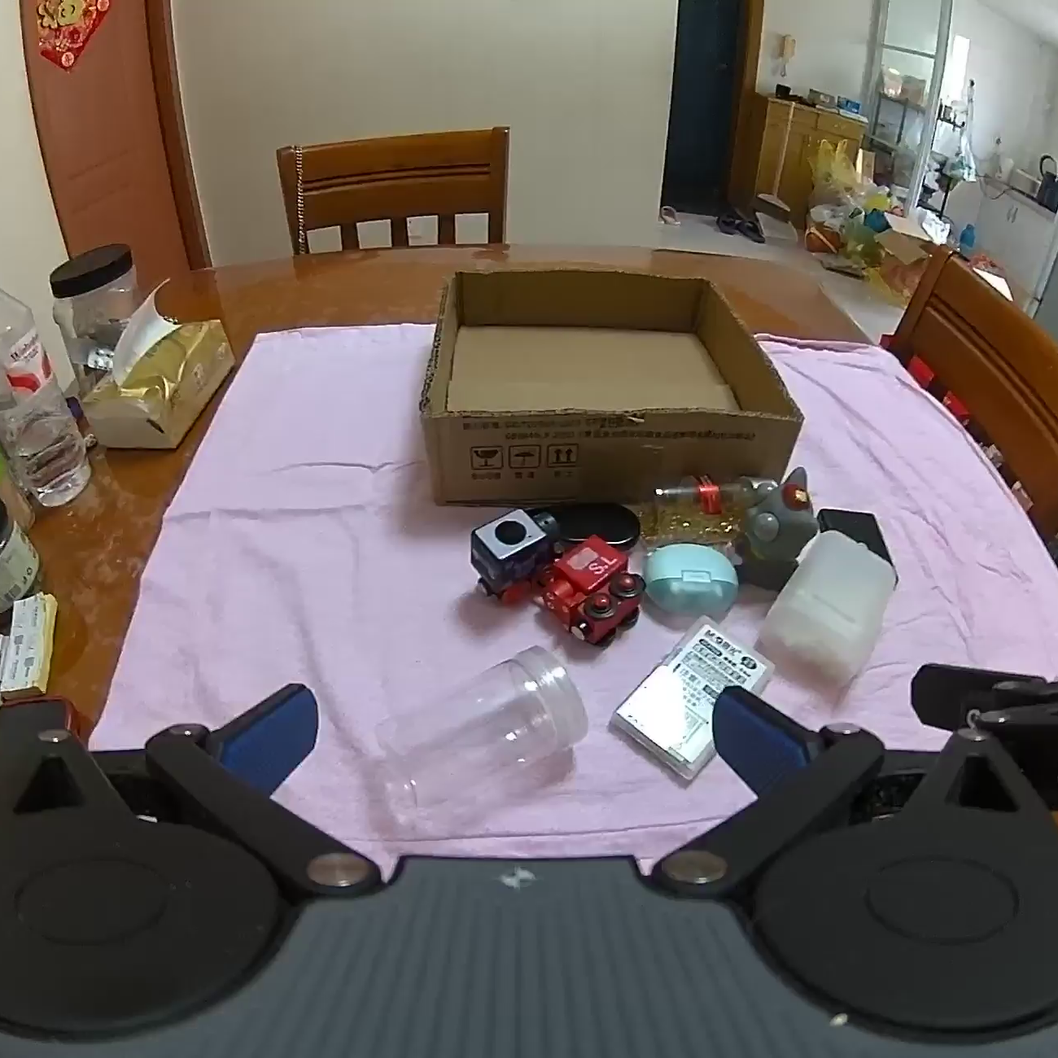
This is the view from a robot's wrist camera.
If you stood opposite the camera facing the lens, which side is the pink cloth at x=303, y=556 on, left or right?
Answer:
right
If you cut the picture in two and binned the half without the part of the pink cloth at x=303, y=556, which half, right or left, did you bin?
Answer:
right
